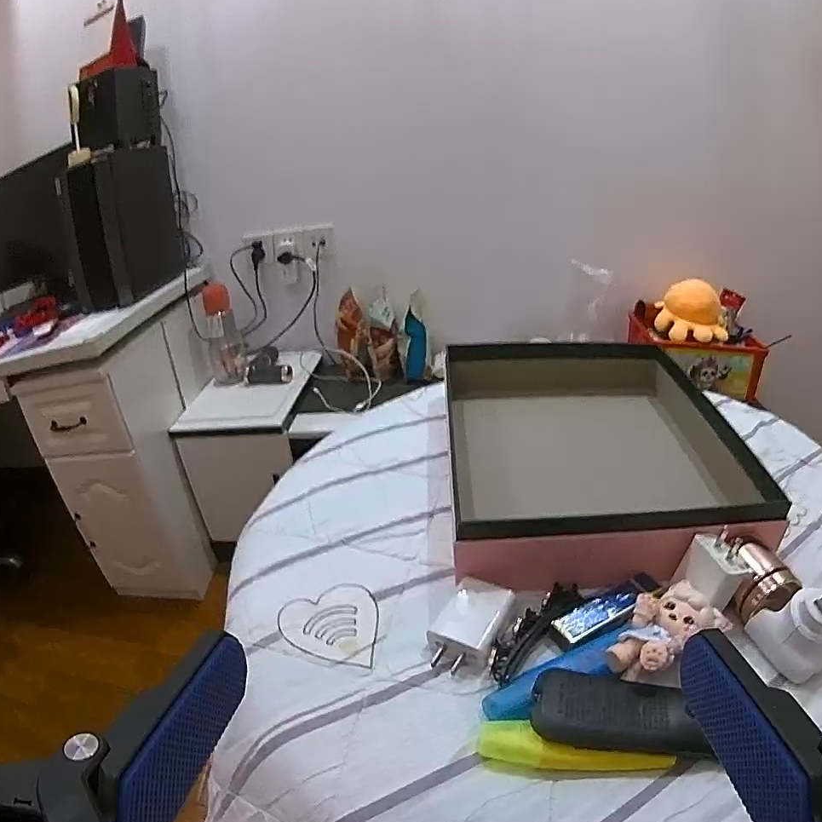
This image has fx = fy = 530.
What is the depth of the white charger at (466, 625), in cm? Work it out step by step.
Physical size ≈ 3.7 cm
Endpoints: (439, 613), (495, 639)
Size in the image = sqrt((495 - 439)^2 + (639 - 613)^2) = 62 px
Depth = focal length * physical size / size in the image = 530 * 3.7 / 62 = 31.6 cm
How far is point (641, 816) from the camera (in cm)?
20.8
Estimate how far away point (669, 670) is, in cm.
27.9
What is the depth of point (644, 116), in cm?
100.5
